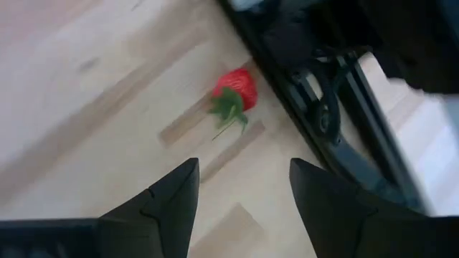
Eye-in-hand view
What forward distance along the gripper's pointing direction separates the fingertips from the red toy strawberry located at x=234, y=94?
8.2 centimeters along the approach axis.

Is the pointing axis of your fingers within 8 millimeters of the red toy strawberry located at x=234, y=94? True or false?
false

